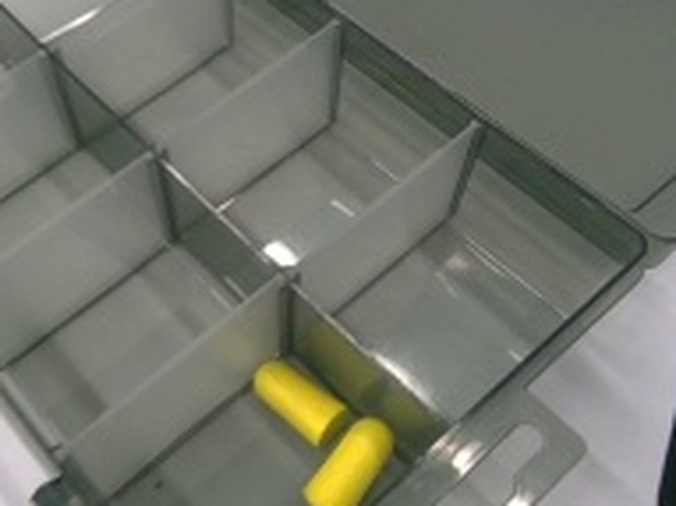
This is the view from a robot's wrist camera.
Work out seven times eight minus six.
50

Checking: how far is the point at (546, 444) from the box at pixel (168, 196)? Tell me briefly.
Somewhere around 10.8 centimeters.

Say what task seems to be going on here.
Sorting small items into compartments

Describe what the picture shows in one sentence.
An open, see-through plastic organizer with dividers holds two yellow cylinders with rounded ends in one compartment, while the other visible compartments look empty.

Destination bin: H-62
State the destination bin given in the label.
H-62

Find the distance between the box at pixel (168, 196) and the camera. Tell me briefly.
19.9 centimeters, roughly.

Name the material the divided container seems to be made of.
Clear plastic

